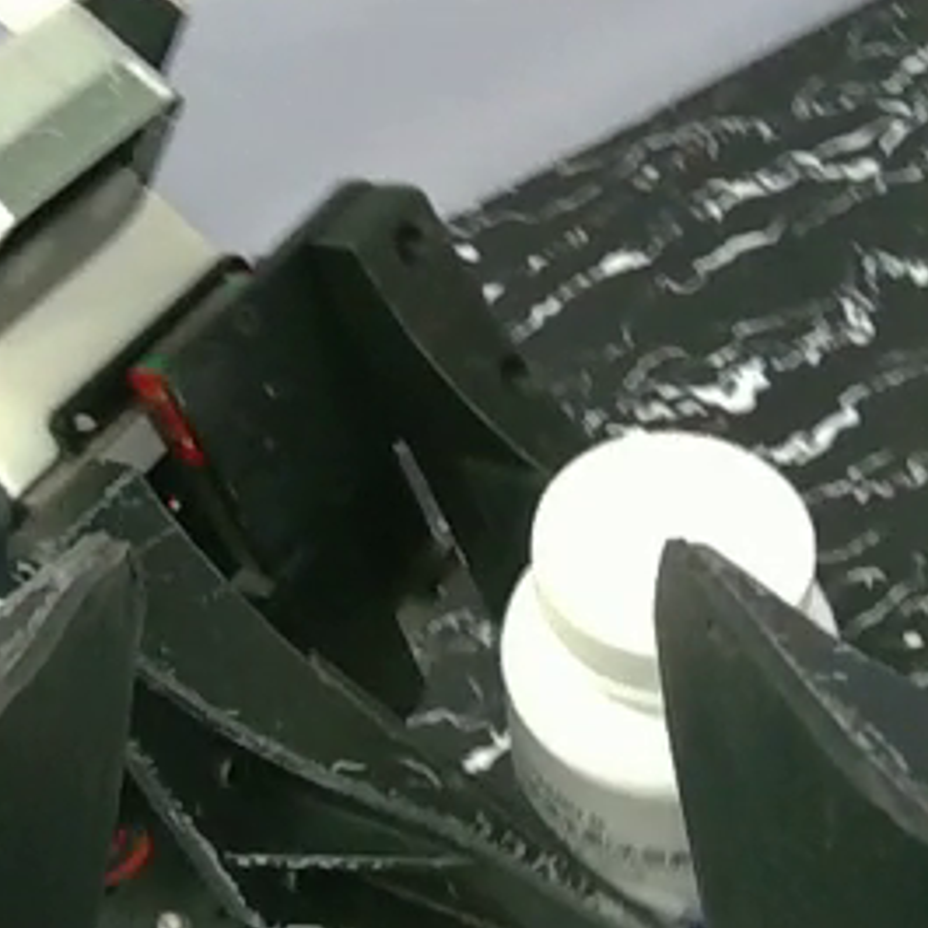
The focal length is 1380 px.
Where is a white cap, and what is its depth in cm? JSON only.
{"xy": [653, 488], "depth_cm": 19.7}
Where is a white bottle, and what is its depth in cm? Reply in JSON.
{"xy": [590, 747], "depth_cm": 19.6}
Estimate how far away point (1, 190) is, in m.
0.190
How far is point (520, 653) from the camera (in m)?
0.207
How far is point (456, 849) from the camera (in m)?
0.219
